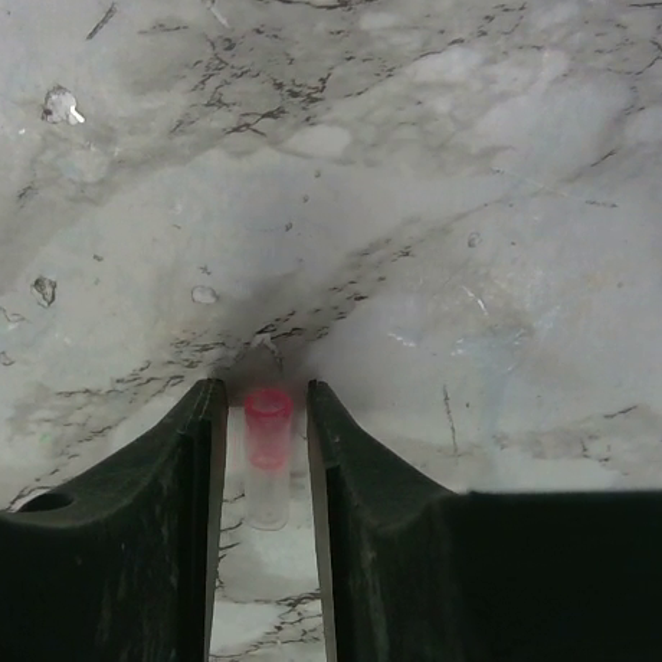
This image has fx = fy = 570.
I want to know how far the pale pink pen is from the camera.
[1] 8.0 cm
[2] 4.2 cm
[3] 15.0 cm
[3] 15.0 cm
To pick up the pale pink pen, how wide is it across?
1.2 cm
